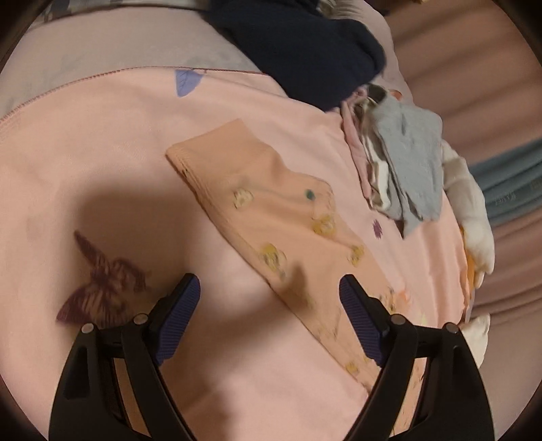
Work out how far the bedspread located at (102, 153) is from the camera's viewpoint.
1) 2.3 cm 2) 9.1 cm 3) 4.6 cm 4) 1.2 cm
=> 2) 9.1 cm
What distance is the surface at (231, 143) from the camera at?
1) 15.2 cm 2) 7.6 cm
=> 1) 15.2 cm
Which is closer: the grey garment located at (410, 163), the surface at (282, 176)?
1) the grey garment located at (410, 163) 2) the surface at (282, 176)
=> 2) the surface at (282, 176)
